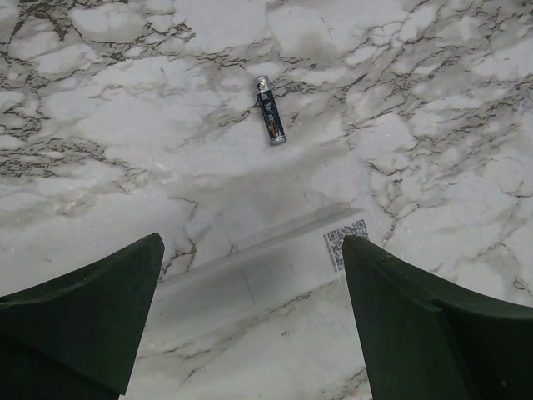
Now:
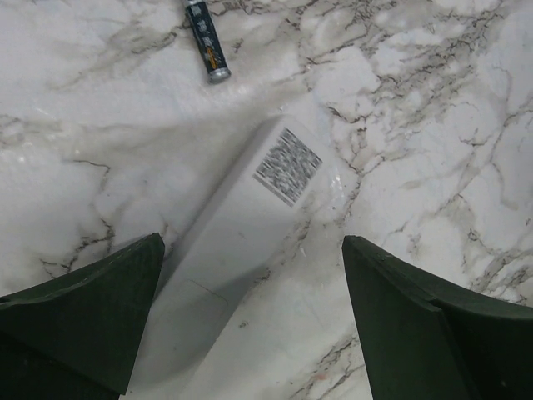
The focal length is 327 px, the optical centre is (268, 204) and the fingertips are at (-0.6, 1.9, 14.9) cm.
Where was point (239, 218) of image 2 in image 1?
[285, 246]
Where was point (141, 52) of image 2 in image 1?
[225, 124]
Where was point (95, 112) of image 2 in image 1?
[192, 165]
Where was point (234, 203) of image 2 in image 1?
[283, 234]
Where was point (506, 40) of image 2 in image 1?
out of view
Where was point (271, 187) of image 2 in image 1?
[312, 223]
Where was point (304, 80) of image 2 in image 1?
[347, 141]
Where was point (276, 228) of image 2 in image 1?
[314, 257]
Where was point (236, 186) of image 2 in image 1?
[286, 221]
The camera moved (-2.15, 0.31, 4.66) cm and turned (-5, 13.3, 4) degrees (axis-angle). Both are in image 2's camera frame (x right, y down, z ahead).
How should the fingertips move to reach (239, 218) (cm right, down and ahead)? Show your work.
In image 1: (285, 246)
Lens distortion: small
With the camera's turn undone = (285, 246) rotated by (5, -13.3, -4) degrees = (211, 219)
Disparity in x = 211 - 239 = -28 px
Pixels from centre = 211 - 268 = -57 px
Depth = (focal length * move right - pixels from centre * move ahead) / disparity = (327 * (-2.15) - (-57) * 4.66) / (-28) = (-703.05 - (-265.62)) / (-28) = -437.43 / (-28) = 15.6 cm
Right of the camera = (x - centre x) * depth / focal length = (239 - 268) * 15.6 / 327 = -1.4 cm
Down from the camera = (y - centre y) * depth / focal length = (218 - 204) * 15.6 / 327 = 0.7 cm
From the fingertips = (right, down, depth) - fingertips = (-1.4, 0.7, 15.6) - (-0.6, 1.9, 14.9) = (-0.8, -1.2, 0.7) cm
Would the fingertips close on that exact spot? maybe
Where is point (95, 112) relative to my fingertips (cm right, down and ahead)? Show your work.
In image 1: (192, 165)
Lens distortion: small
With the camera's turn undone = (192, 165) rotated by (5, -13.3, -4) degrees = (100, 140)
Disparity in y = 140 - 112 = 28 px
Pixels from centre = 140 - 204 = -64 px
Depth = (focal length * move down - pixels from centre * move ahead) / disparity = (327 * 0.31 - (-64) * 4.66) / 28 = (101.37 - (-298.24)) / 28 = 399.61 / 28 = 14.3 cm
Right of the camera = (x - centre x) * depth / focal length = (95 - 268) * 14.3 / 327 = -7.6 cm
Down from the camera = (y - centre y) * depth / focal length = (112 - 204) * 14.3 / 327 = -4.0 cm
From the fingertips = (right, down, depth) - fingertips = (-7.6, -4.0, 14.3) - (-0.6, 1.9, 14.9) = (-7.0, -5.9, -0.6) cm
Would the fingertips close on that exact spot? no
